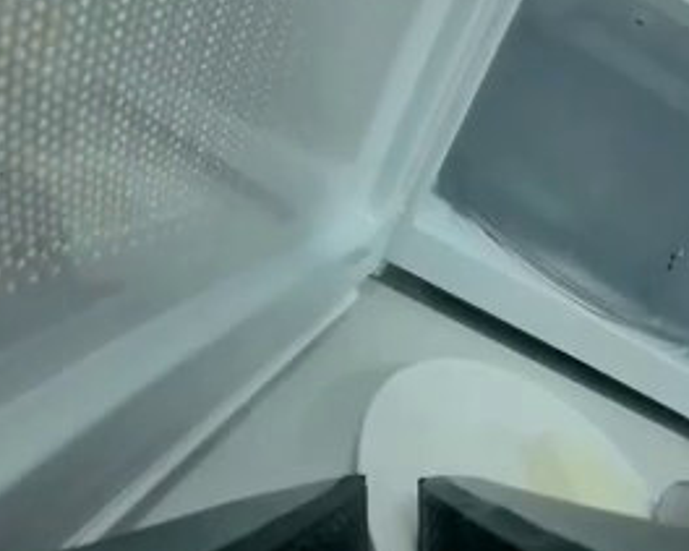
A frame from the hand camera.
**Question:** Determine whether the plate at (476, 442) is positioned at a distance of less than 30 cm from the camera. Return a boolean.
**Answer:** true

